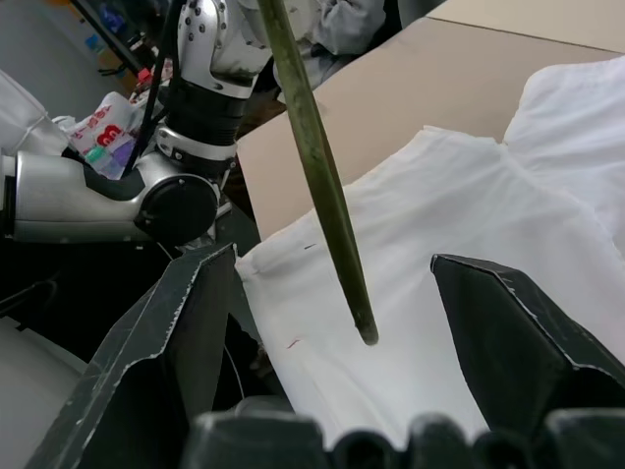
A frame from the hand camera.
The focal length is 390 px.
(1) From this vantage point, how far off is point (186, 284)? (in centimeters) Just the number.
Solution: 7.0
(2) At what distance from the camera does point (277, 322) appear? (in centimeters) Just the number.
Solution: 33.7
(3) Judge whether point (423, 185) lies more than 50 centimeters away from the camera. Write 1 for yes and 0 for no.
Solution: 0
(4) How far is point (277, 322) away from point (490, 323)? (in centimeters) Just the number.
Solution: 27.5
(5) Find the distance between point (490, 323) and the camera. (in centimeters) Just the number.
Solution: 7.6
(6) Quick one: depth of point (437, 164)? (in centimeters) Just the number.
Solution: 37.4
